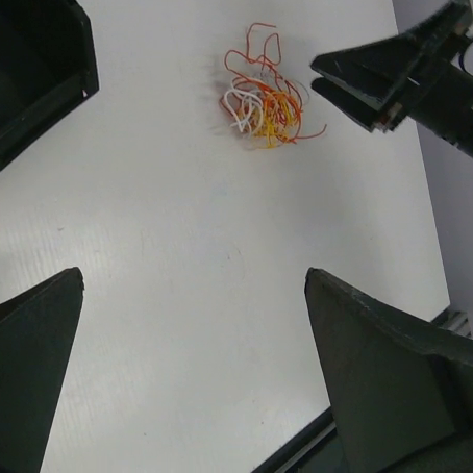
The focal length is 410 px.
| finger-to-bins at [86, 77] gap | 23 centimetres. |
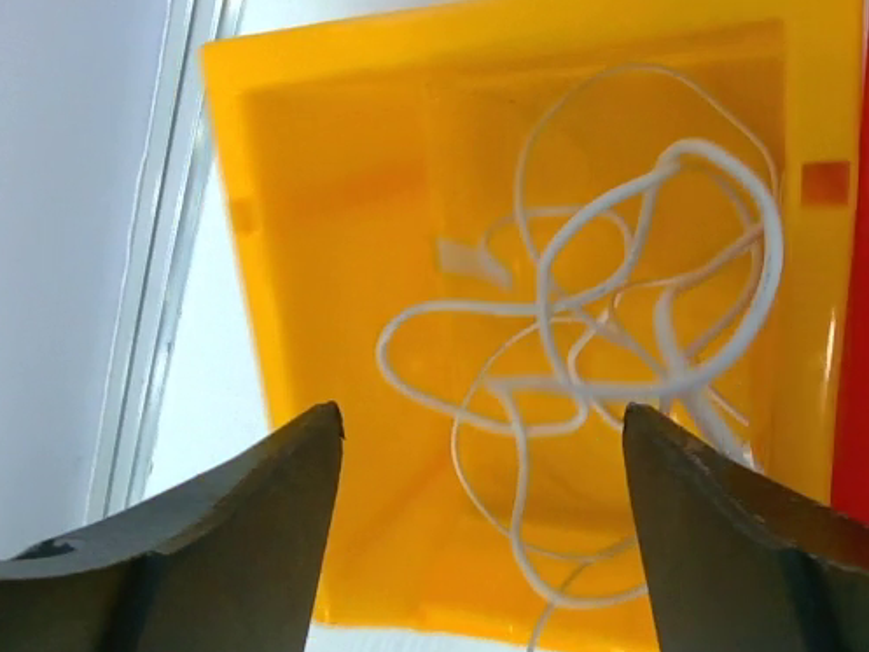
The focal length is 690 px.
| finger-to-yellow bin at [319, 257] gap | 6 centimetres. |
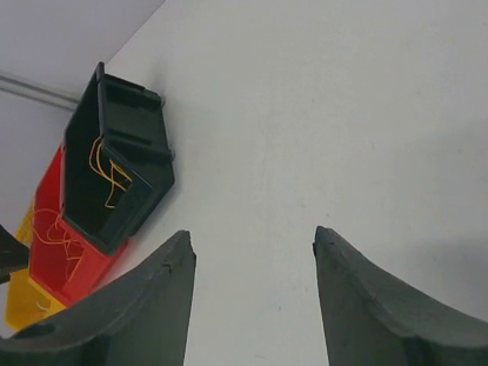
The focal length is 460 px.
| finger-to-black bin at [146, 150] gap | 34 centimetres. |
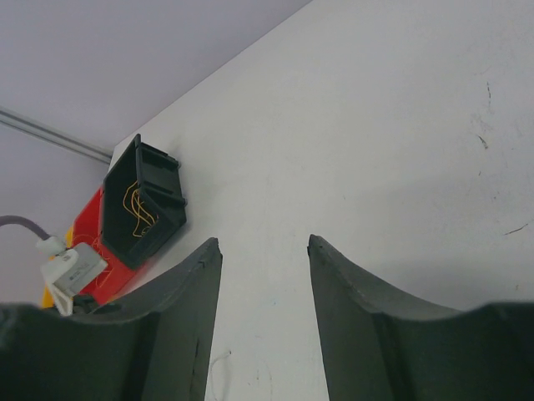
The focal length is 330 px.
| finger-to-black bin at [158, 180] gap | 37 centimetres. |
